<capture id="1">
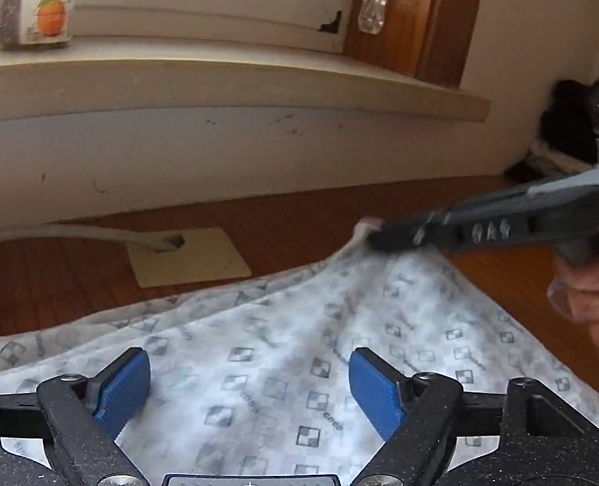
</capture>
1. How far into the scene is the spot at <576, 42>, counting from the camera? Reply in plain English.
The depth is 640 mm.
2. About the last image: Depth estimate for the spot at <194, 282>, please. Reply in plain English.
Looks like 247 mm.
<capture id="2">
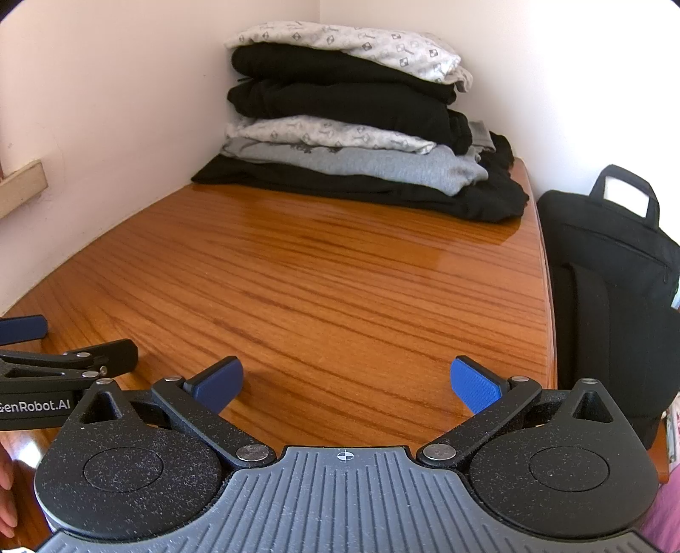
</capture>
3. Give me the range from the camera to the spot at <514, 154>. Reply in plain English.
About 521 mm from the camera.
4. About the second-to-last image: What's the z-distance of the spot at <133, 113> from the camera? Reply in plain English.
264 mm, roughly.
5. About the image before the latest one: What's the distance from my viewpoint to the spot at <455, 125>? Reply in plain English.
I'd estimate 501 mm.
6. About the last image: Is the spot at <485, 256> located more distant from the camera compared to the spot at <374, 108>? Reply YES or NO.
NO
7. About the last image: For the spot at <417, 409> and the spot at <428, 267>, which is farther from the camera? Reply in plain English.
It would be the spot at <428, 267>.
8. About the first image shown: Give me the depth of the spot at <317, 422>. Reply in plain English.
Its depth is about 172 mm.
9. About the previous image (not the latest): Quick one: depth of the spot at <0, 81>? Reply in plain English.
I'd estimate 169 mm.
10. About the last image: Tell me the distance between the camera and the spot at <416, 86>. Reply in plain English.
282 mm, roughly.
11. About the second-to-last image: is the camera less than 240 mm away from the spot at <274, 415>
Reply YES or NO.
YES
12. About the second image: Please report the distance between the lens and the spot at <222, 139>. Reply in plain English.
Approximately 387 mm.
